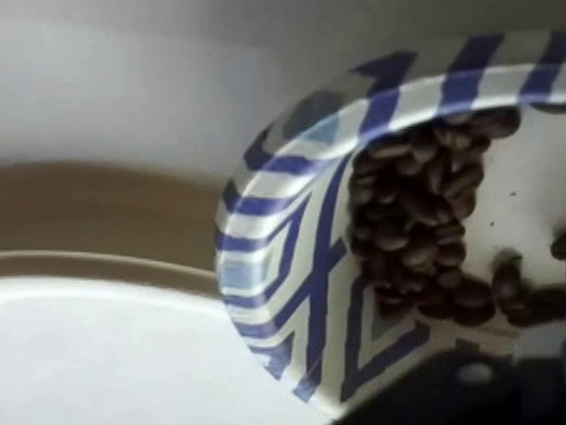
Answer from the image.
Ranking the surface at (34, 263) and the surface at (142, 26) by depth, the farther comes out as the surface at (34, 263).
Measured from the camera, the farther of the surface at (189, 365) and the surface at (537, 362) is the surface at (189, 365).
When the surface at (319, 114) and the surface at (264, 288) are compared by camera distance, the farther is the surface at (264, 288).
